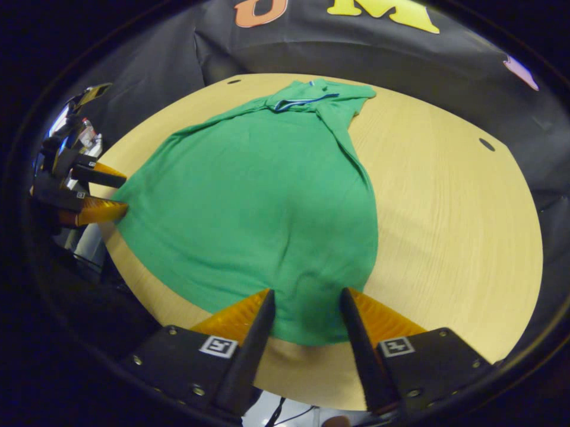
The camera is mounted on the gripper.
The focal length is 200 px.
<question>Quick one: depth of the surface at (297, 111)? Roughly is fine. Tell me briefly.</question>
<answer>The depth is 284 millimetres.</answer>
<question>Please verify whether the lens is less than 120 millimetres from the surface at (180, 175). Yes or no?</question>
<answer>no</answer>
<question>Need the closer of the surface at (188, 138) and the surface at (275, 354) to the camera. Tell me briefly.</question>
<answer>The surface at (275, 354) is in front.</answer>
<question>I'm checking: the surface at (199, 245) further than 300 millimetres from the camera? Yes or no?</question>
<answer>no</answer>
